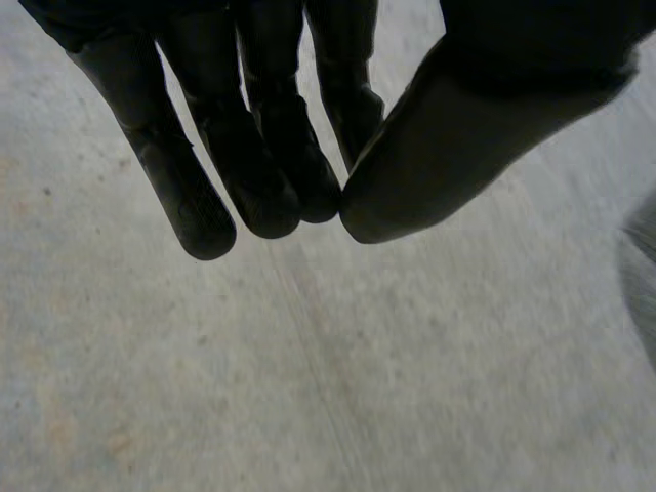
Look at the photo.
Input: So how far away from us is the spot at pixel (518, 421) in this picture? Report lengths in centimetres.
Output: Its depth is about 61.0 cm.
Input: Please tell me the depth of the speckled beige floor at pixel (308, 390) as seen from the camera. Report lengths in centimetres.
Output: Its depth is about 53.5 cm.
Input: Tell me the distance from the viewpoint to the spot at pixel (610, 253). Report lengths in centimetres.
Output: Around 82.4 cm.
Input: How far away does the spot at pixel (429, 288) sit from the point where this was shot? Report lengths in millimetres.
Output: Roughly 656 mm from the viewpoint.
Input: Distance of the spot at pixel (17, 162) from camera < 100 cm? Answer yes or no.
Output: yes
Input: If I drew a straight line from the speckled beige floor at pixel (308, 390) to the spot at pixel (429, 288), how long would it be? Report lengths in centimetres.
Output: Estimated: 25.9 cm.
